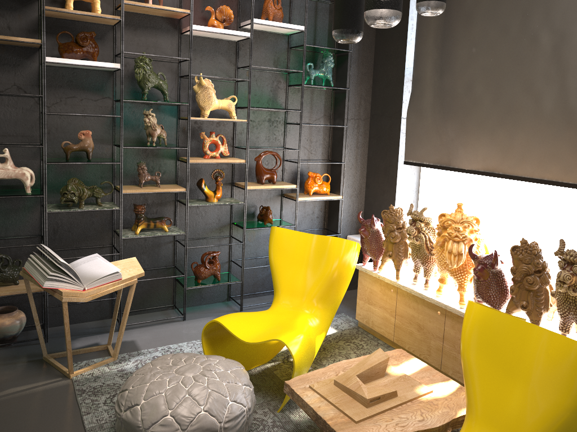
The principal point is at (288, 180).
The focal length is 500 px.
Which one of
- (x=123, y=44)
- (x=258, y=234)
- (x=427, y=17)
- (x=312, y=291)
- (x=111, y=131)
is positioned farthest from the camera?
(x=258, y=234)

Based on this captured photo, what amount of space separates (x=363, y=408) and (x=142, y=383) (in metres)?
1.05

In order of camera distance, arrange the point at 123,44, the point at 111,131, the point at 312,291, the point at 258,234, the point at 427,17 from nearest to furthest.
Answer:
the point at 312,291 < the point at 123,44 < the point at 111,131 < the point at 427,17 < the point at 258,234

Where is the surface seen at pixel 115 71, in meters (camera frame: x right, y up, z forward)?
(-1.27, 0.80, 3.68)

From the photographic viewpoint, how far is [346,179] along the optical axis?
4.72 m

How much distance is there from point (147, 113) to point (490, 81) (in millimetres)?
2503

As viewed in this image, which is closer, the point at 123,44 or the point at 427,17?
the point at 123,44

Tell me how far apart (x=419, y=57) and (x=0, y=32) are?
3158 millimetres

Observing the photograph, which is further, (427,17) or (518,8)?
(427,17)

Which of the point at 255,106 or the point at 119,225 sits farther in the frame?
the point at 255,106

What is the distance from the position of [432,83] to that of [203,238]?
231 cm

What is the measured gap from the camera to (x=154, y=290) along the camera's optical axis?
4.12 m

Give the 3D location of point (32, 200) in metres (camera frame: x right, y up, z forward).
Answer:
(-1.84, -0.15, 3.59)

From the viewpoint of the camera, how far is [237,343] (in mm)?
3261

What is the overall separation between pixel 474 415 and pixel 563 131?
6.31 feet

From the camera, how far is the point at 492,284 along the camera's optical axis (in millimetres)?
2831

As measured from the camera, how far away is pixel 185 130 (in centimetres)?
408

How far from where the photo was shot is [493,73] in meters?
3.56

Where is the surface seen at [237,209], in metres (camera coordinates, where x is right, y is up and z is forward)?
(-0.45, -0.26, 4.40)

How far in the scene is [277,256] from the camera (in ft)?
11.3

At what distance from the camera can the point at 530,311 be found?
2646 mm

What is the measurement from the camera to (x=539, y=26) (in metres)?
3.26

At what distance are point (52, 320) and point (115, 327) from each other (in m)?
0.47
